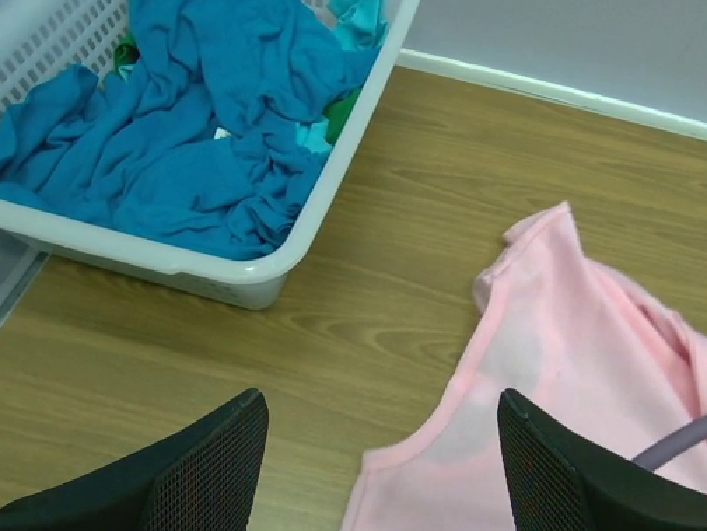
Which half of the frame is the worse place to drop a tool that must not touch the part of the white basket @ x=52, y=30, right or left?
A: right B: left
Answer: B
Would a gripper nudging the white basket @ x=52, y=30 straight to the image's vertical midline push it left or right?
A: left B: right
Answer: B
Which vertical line of a 3x3 composition grid lies farther from the light pink fabric t-shirt @ x=571, y=335: left or right?
A: left B: right
Answer: A
